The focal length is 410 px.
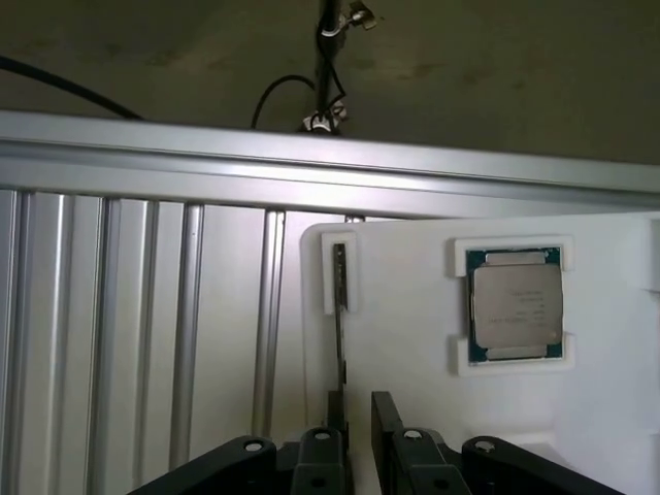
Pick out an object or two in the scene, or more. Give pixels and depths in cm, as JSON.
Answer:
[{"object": "ram", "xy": [341, 309], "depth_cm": 17.7}]

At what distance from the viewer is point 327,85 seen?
19.88 inches

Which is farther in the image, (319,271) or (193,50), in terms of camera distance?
(193,50)

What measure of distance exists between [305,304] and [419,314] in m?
0.06

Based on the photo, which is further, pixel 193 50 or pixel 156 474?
pixel 193 50

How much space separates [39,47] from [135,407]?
3.919 ft

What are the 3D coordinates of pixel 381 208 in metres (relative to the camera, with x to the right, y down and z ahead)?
(0.026, -0.022, 0.202)

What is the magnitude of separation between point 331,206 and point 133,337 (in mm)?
117

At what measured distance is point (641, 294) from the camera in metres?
0.20

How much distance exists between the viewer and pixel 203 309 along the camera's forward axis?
0.660ft

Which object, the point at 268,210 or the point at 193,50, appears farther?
the point at 193,50

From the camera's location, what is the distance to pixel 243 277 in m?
0.20

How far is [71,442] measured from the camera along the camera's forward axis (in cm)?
19.7

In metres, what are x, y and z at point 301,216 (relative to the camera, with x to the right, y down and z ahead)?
(-0.014, -0.018, 0.202)

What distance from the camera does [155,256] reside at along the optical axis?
0.20 meters

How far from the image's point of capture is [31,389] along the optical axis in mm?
195

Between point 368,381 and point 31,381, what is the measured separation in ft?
0.54

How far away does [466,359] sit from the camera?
189mm
